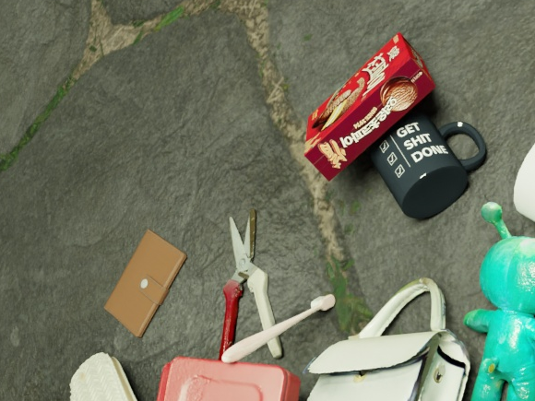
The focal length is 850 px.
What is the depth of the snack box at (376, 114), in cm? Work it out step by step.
Opposite edges: (307, 158), (420, 56)
True size parallel to the image plane ≈ 15.5 cm
Size in pixels = √((420 - 307)² + (158 - 56)²) = 152 px
Distance = focal length · true size / size in pixels = 850 · 15.5 / 152 = 86.7 cm
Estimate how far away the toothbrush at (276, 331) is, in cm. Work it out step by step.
Opposite edges: (222, 361), (334, 297)
True size parallel to the image plane ≈ 12.8 cm
Size in pixels = √((334 - 222)² + (361 - 297)²) = 129 px
Distance = focal length · true size / size in pixels = 850 · 12.8 / 129 = 84.3 cm
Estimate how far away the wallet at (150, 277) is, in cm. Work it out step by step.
Opposite edges: (168, 242), (122, 324)
True size parallel to the image plane ≈ 12.1 cm
Size in pixels = √((168 - 122)² + (324 - 242)²) = 94 px
Distance = focal length · true size / size in pixels = 850 · 12.1 / 94 = 109.4 cm
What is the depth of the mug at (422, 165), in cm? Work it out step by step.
Opposite edges: (393, 197), (475, 128)
True size parallel to the image plane ≈ 10.6 cm
Size in pixels = √((475 - 393)² + (197 - 128)²) = 107 px
Distance = focal length · true size / size in pixels = 850 · 10.6 / 107 = 84.2 cm
